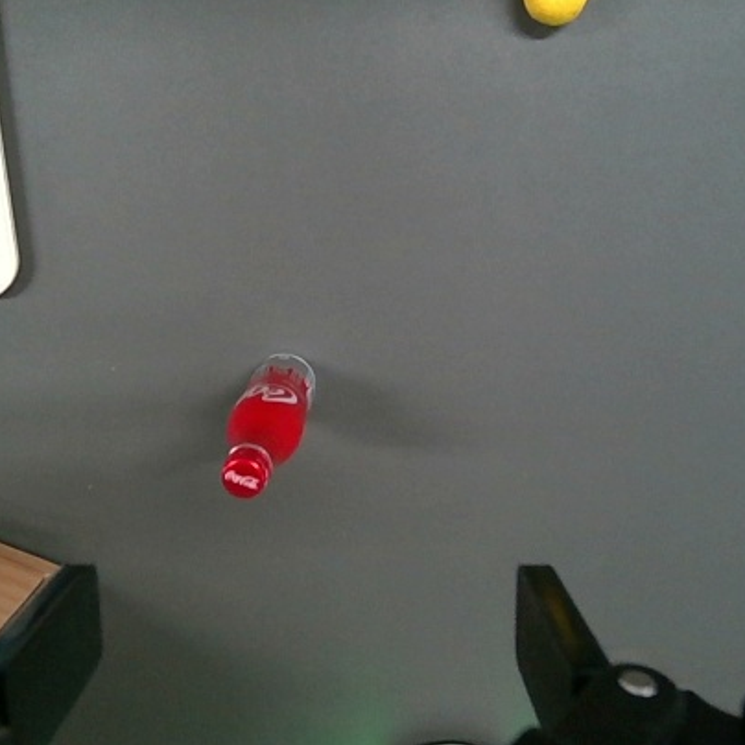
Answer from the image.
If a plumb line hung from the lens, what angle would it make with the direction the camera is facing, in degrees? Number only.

16

